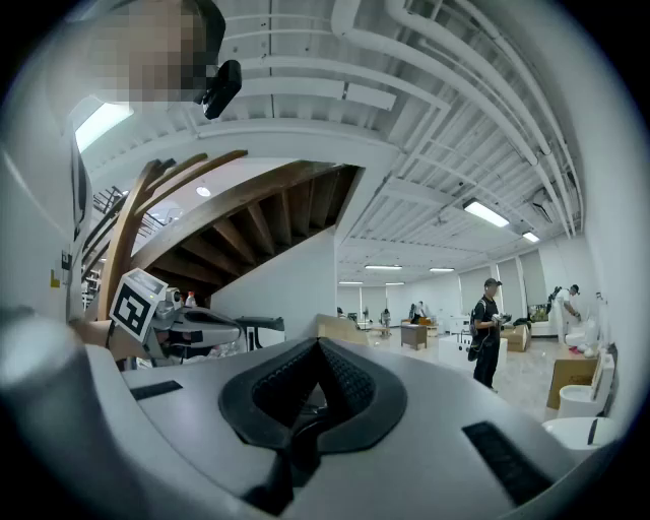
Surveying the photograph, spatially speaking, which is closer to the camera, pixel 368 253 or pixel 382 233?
pixel 382 233

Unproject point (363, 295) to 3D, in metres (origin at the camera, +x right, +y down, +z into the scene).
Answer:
(1.530, 1.372, 5.776)

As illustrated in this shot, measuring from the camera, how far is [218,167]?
36.08 inches

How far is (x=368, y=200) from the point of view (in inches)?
62.27

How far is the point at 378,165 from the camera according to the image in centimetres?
109.9

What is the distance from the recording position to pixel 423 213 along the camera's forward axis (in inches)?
83.94

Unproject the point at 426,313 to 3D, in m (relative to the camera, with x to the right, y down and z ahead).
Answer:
(3.913, 2.048, 5.049)

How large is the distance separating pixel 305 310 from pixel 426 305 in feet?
17.366

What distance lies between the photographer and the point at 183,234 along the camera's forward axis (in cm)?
77.8

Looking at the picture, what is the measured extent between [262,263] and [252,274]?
0.211m

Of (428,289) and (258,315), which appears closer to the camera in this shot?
(258,315)

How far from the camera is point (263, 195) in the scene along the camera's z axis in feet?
3.119

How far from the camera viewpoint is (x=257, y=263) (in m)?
1.982

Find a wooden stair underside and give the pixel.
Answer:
(254,208)

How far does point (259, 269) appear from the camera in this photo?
2018 mm

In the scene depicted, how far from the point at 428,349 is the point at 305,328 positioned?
404.9 centimetres

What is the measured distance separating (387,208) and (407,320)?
5109 millimetres
